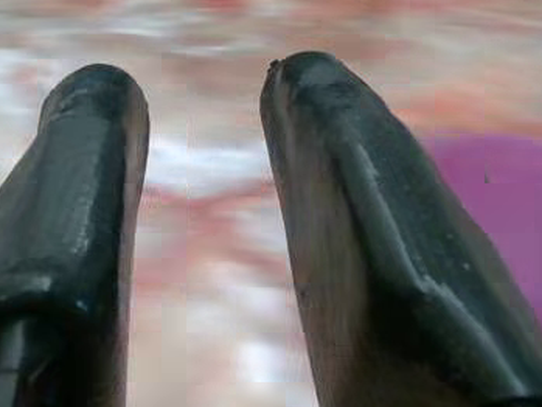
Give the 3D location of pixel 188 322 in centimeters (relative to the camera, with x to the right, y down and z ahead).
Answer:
(-3.4, 4.7, 25.2)

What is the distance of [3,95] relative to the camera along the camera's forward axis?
1.314 ft

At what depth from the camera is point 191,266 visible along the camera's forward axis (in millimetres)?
278

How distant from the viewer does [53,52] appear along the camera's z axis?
0.461 meters

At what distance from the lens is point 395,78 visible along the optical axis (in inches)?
18.16

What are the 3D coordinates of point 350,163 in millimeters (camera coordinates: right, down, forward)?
(8, -4, 70)

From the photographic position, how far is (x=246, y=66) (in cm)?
46.2

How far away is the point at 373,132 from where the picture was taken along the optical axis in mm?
73

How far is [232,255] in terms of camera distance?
286 mm

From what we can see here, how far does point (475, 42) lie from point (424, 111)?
0.492 ft

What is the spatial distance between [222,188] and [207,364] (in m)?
0.110

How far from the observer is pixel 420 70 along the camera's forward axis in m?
0.474

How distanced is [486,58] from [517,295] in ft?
1.527

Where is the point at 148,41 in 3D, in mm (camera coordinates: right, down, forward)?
(-99, -130, 489)

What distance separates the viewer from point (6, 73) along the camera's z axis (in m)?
0.427
